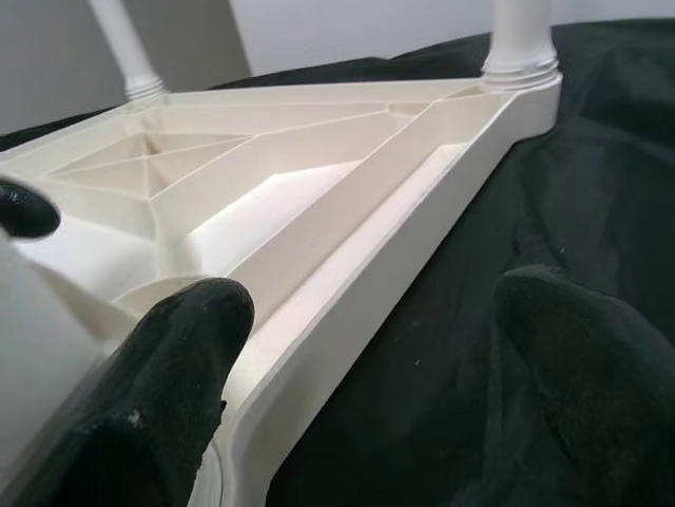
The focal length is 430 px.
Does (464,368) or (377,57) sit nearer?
(464,368)

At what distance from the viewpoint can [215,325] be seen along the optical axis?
3.19 inches

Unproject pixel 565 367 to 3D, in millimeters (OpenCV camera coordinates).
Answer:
(41, 21, 77)

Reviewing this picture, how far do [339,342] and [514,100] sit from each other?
184 mm

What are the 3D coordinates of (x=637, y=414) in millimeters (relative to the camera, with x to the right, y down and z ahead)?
(43, 24, 61)

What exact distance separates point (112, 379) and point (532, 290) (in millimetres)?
78

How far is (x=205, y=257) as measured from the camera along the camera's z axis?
0.22 metres

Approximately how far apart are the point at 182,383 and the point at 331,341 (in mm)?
73

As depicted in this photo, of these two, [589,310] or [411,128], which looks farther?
[411,128]

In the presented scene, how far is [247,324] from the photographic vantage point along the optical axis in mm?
100

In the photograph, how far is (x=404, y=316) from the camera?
164 mm

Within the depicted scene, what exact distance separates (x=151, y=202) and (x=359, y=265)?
143mm

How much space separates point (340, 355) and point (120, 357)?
8.2 centimetres

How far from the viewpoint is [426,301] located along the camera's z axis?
169 mm

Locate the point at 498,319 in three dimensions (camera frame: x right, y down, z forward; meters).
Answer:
(0.039, 0.017, 0.103)

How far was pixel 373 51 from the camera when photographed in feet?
1.71

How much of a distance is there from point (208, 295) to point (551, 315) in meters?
0.07

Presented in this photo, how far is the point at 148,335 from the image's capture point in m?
0.07

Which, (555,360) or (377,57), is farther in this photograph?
(377,57)

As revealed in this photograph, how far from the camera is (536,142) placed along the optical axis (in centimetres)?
26.1

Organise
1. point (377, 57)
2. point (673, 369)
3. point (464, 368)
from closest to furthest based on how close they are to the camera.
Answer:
point (673, 369) → point (464, 368) → point (377, 57)

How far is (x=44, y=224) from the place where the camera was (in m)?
0.13

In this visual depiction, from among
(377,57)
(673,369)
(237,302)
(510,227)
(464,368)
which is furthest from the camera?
(377,57)
